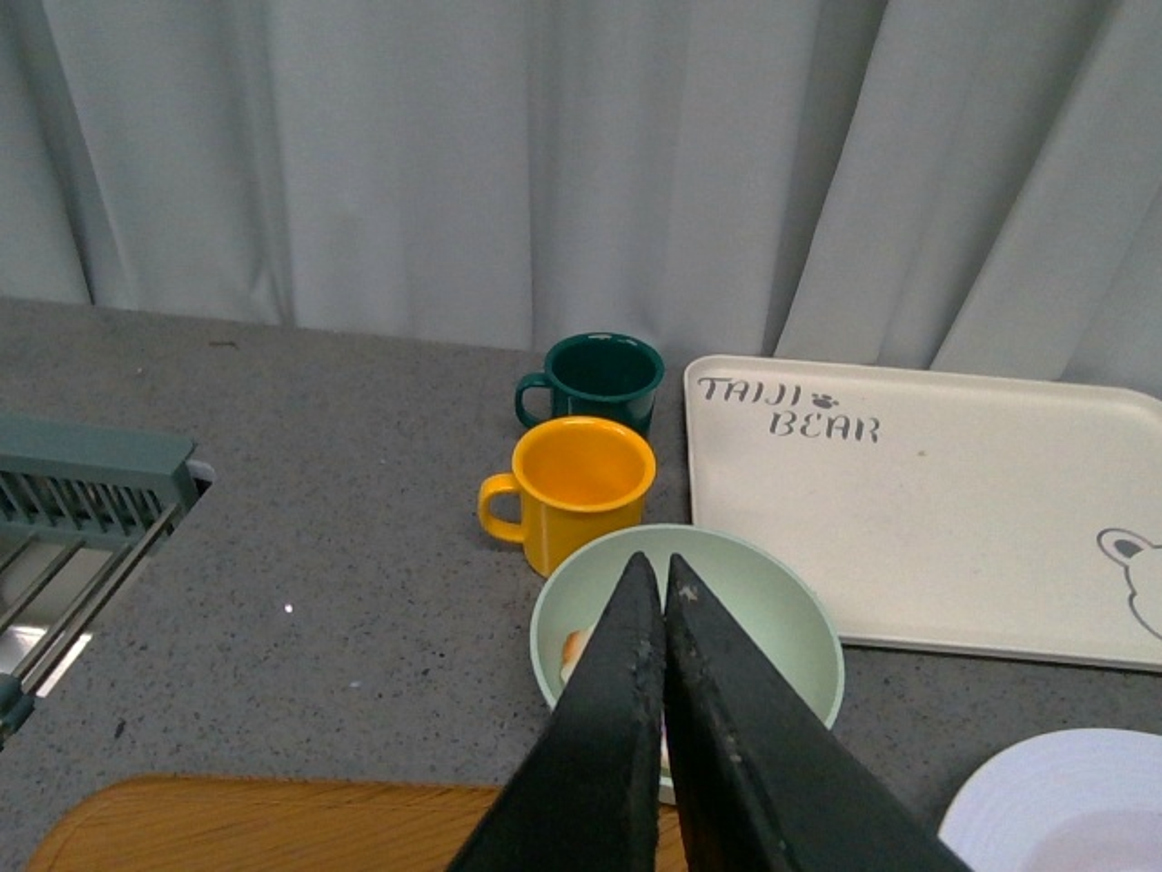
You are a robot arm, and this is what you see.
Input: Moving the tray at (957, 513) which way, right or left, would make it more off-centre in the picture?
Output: right
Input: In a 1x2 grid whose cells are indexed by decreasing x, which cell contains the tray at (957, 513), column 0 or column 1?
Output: column 0
